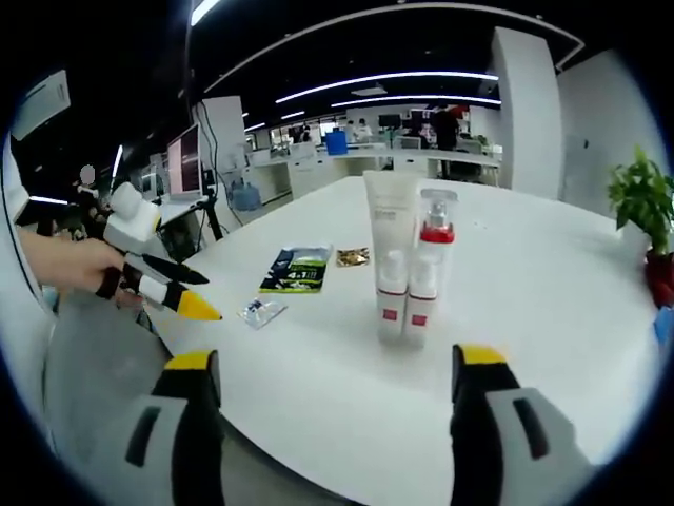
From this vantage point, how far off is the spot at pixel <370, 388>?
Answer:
approximately 194 mm
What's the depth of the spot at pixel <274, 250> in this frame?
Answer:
approximately 500 mm
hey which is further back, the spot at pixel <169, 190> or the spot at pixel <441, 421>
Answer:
the spot at pixel <169, 190>
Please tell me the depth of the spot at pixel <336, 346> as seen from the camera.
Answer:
approximately 251 mm
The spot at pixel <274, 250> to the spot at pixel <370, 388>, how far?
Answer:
approximately 381 mm
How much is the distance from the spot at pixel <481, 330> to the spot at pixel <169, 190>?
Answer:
approximately 1069 mm
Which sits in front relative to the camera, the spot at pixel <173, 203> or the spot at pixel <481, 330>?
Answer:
the spot at pixel <481, 330>
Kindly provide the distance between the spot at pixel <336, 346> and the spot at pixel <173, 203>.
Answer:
approximately 780 mm
